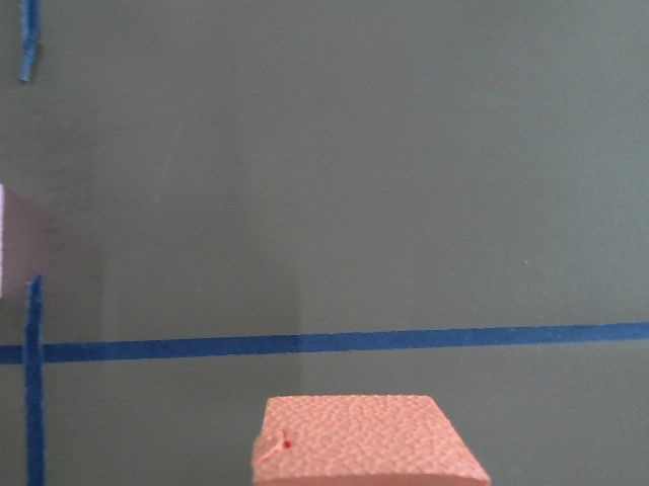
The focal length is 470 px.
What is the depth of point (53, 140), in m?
0.253
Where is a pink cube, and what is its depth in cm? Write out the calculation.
Position in the image: (343, 439)
Edge pixels: (257, 440), (460, 440)
Apparent size = 460 - 257 = 203 px
Physical size ≈ 5.5 cm
Depth = focal length * physical size / apparent size = 470 * 5.5 / 203 = 12.7 cm
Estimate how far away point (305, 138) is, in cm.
26.2
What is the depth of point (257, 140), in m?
0.261
